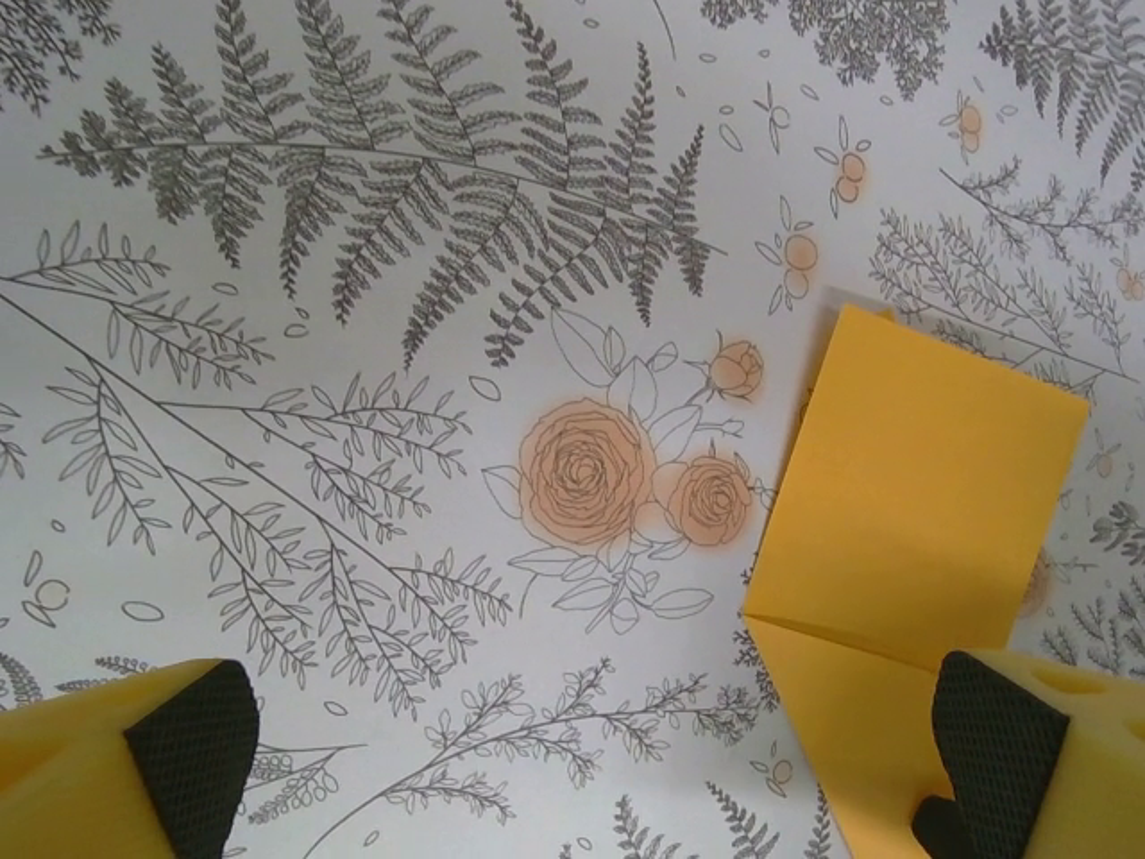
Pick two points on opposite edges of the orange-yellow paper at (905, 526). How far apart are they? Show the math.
Actual size ≈ 14.2 cm
Edges: (816, 774), (967, 355)
Apparent size = √((967 − 816)² + (774 − 355)²) = 445 px
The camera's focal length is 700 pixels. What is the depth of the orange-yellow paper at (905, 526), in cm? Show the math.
Distance from the camera = focal length × actual size ÷ apparent size = 700 × 14.2 ÷ 445 = 22.3 cm
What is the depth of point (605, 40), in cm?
19.0
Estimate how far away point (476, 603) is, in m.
0.177
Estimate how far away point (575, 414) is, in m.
0.188
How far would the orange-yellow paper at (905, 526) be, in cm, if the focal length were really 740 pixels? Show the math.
Distance from the camera = focal length × actual size ÷ apparent size = 740 × 14.2 ÷ 445 = 23.6 cm
